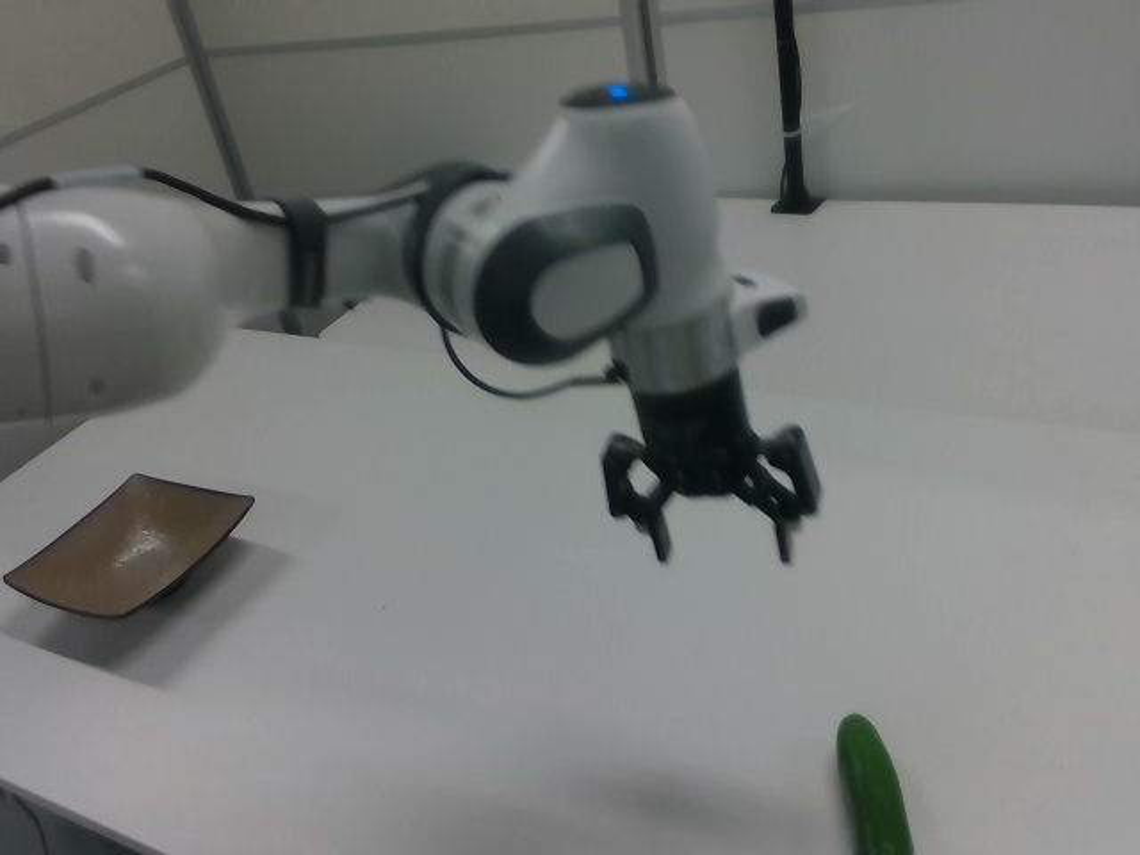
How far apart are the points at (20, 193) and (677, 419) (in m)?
0.39
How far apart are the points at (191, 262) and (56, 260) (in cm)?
6.0
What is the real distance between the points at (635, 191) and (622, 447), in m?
0.22
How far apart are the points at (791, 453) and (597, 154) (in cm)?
24.3
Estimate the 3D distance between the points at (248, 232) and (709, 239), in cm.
26.4
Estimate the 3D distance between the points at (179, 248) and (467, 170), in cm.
22.9
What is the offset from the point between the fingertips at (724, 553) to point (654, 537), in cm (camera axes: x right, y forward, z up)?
-5.1, -0.4, 1.2
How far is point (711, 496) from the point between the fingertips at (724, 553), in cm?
6.2
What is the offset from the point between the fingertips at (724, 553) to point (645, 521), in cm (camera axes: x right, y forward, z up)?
-5.9, -1.2, 2.5
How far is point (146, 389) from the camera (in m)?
0.50
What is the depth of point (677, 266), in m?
0.64
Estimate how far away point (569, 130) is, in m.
0.60
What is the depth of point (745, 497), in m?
0.74
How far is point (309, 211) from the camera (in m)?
0.63
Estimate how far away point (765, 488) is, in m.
0.74
